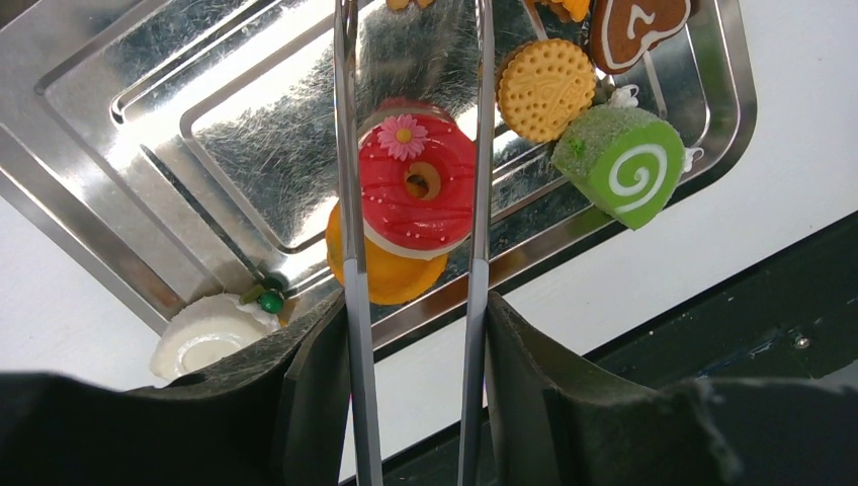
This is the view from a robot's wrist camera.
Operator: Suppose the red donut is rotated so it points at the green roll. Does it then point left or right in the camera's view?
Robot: right
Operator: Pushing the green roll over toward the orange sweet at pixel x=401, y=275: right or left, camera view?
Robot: left
